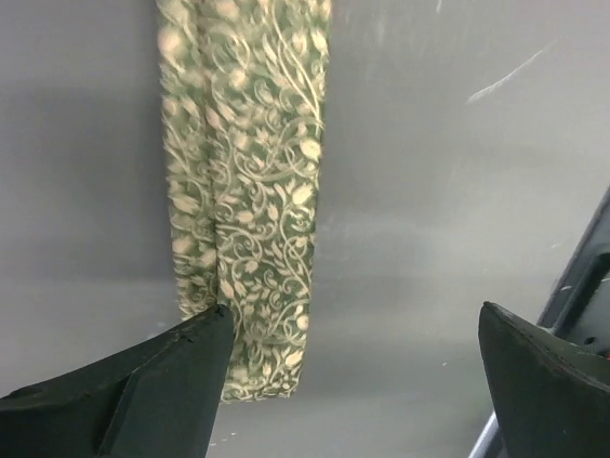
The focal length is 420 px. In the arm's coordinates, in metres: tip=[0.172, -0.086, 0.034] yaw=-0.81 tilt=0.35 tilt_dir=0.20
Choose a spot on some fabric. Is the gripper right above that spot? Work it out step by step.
Fabric: at (243, 62)
Where the gripper would land: (341, 270)
Error right in the image ≈ -0.026 m
Error up in the image ≈ 0.083 m
Image right, in the arm's axes = (cos(yaw), sin(yaw)) = (cos(-0.81), sin(-0.81)) = (0.689, -0.724)
Image up, in the arm's axes = (-sin(yaw), cos(yaw)) = (0.724, 0.689)
Move = error right * image right + error up * image up = -0.026 * (0.689, -0.724) + 0.083 * (0.724, 0.689) = (0.042, 0.076) m
Target = tip + move = (0.172, -0.086) + (0.042, 0.076) = (0.214, -0.010) m
Distance to move = sqrt(0.042^2 + 0.076^2) = 0.087 m
Lined up (within 0.02 m)? 0.087 >= 0.02, so no
